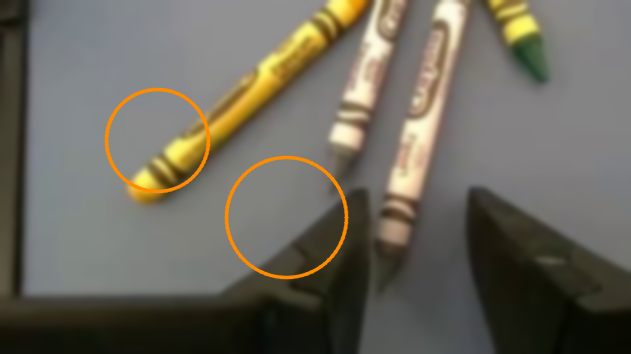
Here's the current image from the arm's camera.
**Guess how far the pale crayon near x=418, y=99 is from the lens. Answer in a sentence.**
Looking through the camera, the pale crayon near x=418, y=99 is about 4.5 inches away.

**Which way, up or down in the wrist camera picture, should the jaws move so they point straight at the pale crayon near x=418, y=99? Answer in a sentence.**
For pointing at the pale crayon near x=418, y=99, the required shift in the wrist image is up.

